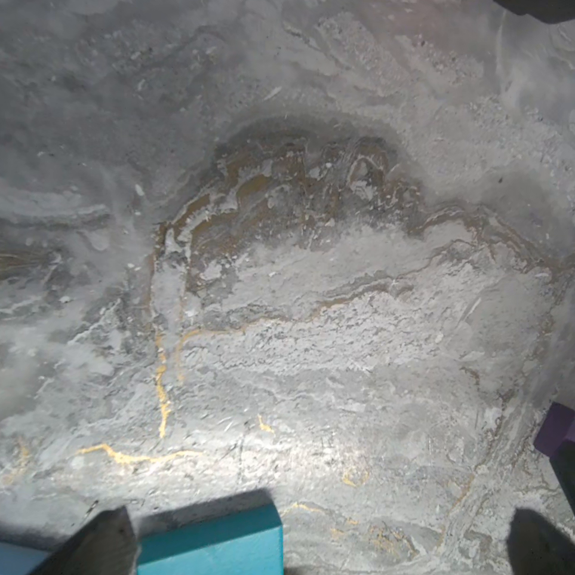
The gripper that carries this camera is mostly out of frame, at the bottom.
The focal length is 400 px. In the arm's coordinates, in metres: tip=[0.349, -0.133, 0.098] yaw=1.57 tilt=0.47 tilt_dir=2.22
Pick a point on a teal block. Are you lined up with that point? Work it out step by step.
Teal block: pixel (212, 563)
Going straight down, the gripper lands at: (245, 396)
Offset right in the picture ~ -0.019 m
Offset up in the picture ~ -0.062 m
Picture right, in the arm's axes = (cos(yaw), sin(yaw)) = (cos(1.57), sin(1.57)) = (0.001, 1.000)
Picture up, in the arm's axes = (-sin(yaw), cos(yaw)) = (-1.000, 0.001)
Move = offset right * picture right + offset up * picture up = -0.019 * (0.001, 1.000) + (-0.062) * (-1.000, 0.001) = (0.062, -0.019) m
Target = tip + move = (0.349, -0.133) + (0.062, -0.019) = (0.411, -0.152) m
Distance to move = sqrt(0.062**2 + (-0.019)**2) = 0.065 m
Lined up (within 0.02 m)? 0.065 >= 0.02, so no
